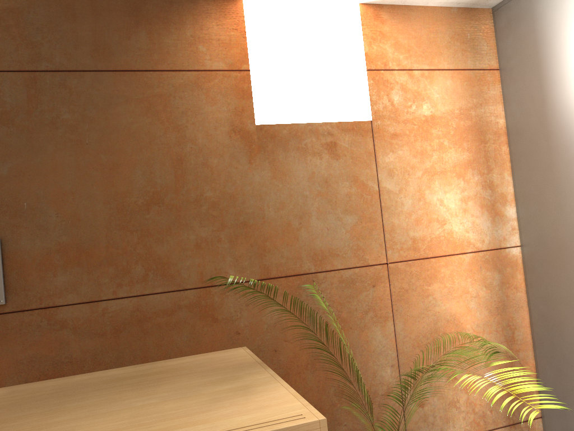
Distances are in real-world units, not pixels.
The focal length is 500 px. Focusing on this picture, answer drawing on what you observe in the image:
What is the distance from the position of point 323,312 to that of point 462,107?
132 centimetres

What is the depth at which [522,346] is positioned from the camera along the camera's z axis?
2.65m

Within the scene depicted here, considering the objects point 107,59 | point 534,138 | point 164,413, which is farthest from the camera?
point 534,138

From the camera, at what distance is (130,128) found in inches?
84.6

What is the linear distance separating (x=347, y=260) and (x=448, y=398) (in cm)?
88

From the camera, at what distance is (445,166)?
259 cm

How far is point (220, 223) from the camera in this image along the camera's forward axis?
87.9 inches

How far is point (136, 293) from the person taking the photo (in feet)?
6.92

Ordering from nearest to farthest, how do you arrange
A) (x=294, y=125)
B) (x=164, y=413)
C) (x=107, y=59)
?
1. (x=164, y=413)
2. (x=107, y=59)
3. (x=294, y=125)

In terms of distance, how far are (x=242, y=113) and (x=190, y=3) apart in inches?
21.5

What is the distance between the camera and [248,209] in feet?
7.45

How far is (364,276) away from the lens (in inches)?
95.1

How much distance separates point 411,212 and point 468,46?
0.97 meters

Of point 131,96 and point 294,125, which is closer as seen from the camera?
point 131,96

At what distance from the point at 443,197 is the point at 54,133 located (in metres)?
1.86

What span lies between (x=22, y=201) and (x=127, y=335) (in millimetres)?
694

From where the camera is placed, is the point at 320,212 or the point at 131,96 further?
the point at 320,212

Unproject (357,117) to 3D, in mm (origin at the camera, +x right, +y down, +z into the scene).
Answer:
(376, -518, 2634)

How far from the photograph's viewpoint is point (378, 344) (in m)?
2.41

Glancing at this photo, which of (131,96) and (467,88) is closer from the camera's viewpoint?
(131,96)

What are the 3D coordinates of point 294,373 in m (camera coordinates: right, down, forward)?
(0.03, 0.72, 2.28)

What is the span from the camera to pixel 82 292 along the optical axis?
6.72 ft

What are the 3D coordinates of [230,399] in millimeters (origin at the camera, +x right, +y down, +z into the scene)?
(-170, 555, 1499)
